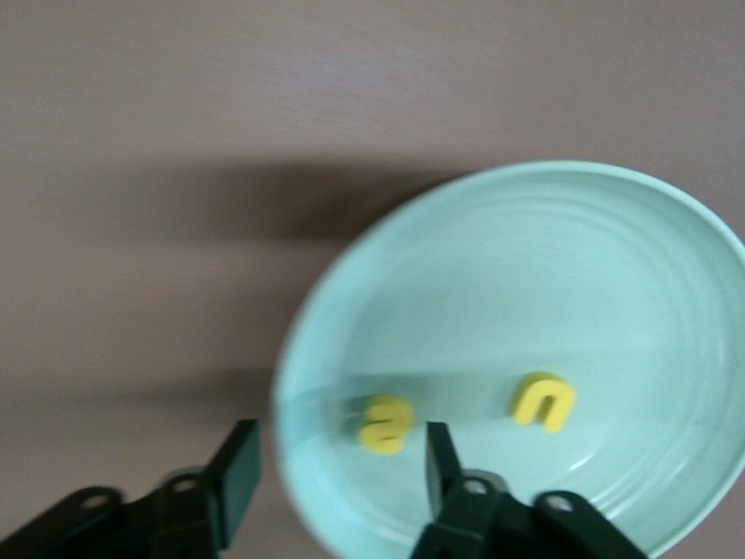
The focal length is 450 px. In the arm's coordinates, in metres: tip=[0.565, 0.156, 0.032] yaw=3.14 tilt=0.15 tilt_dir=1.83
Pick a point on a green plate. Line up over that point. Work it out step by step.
Green plate: at (605, 233)
Where the gripper would land: (346, 403)
Gap right in the picture ~ 0.106 m
Gap up in the picture ~ 0.070 m
Picture right, in the arm's axes = (cos(yaw), sin(yaw)) = (cos(3.14), sin(3.14)) = (-1.000, 0.002)
Picture up, in the arm's axes = (-sin(yaw), cos(yaw)) = (-0.002, -1.000)
Move = gap right * picture right + gap up * picture up = 0.106 * (-1.000, 0.002) + 0.070 * (-0.002, -1.000) = (-0.106, -0.070) m
New position = tip + move = (0.565, 0.156) + (-0.106, -0.070) = (0.459, 0.086) m
Length of the move = sqrt((-0.106)**2 + (-0.070)**2) = 0.127 m
Already lined up (within 0.02 m)? 0.127 >= 0.02, so no
